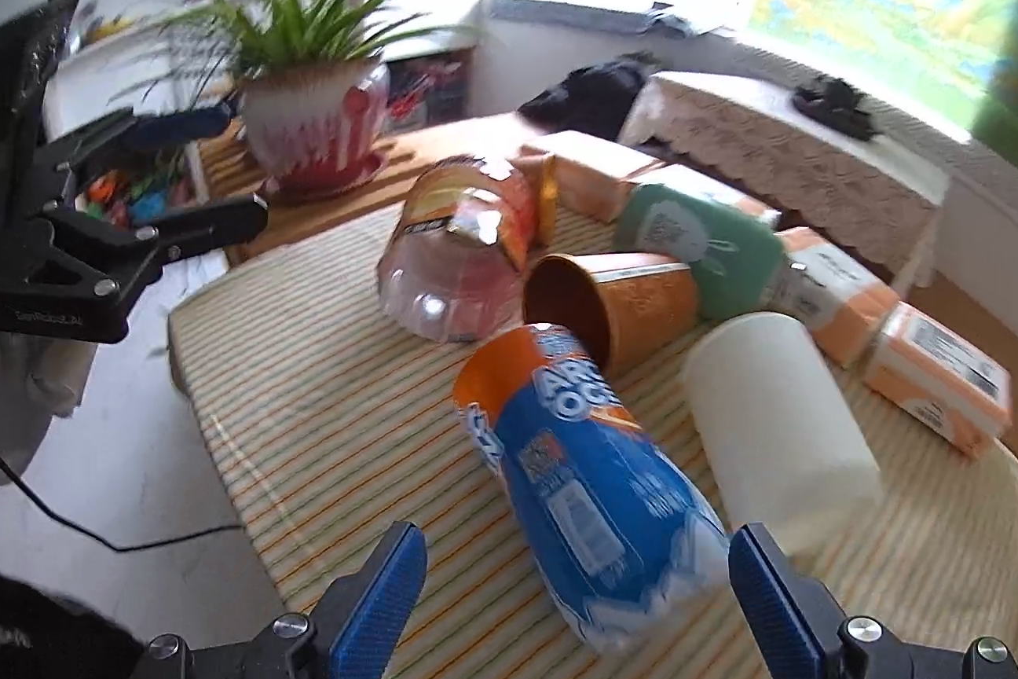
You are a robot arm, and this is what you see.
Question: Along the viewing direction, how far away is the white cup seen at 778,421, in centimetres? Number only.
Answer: 18.7

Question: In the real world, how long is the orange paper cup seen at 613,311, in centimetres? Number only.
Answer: 10.1

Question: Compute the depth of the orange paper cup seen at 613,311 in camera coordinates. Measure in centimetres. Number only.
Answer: 22.4

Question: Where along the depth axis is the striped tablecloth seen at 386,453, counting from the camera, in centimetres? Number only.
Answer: 22.7

